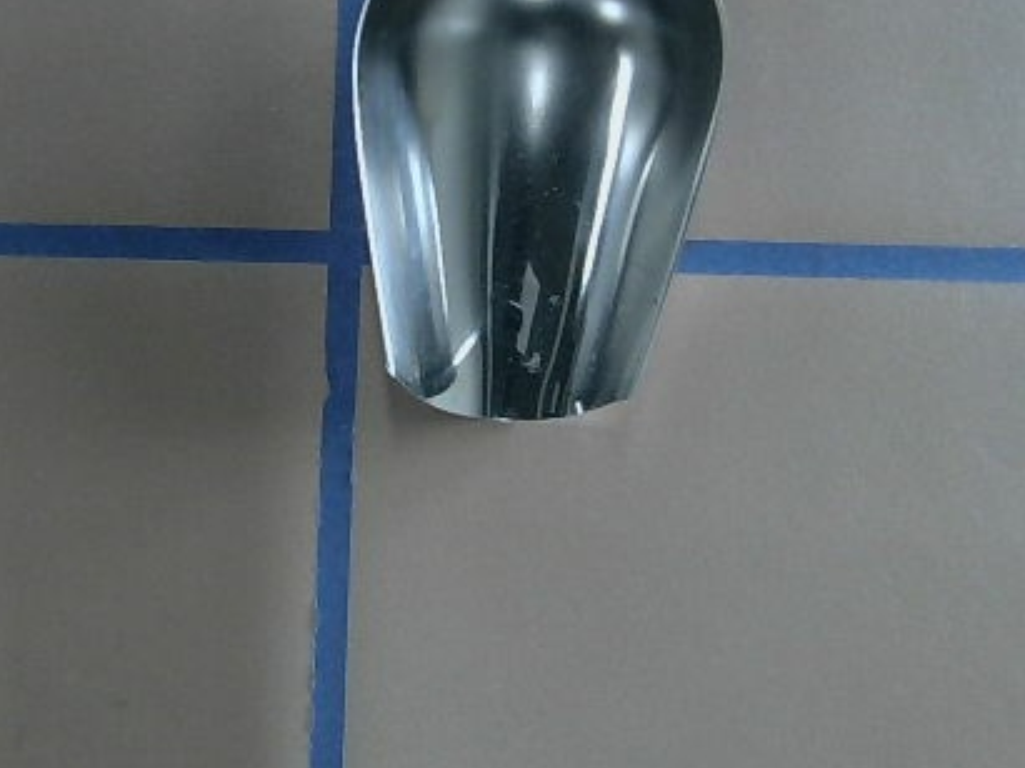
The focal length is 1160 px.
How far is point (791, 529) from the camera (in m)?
0.34
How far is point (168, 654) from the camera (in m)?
0.35
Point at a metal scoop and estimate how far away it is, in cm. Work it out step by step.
Location: (536, 183)
Opposite edges: (356, 45), (722, 81)
Size in pixels = sqrt((722 - 356)^2 + (81 - 45)^2) = 368 px
Real size: about 9.6 cm
Distance from the camera = focal length * real size / size in pixels = 1160 * 9.6 / 368 = 30.3 cm
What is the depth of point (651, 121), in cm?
30.8
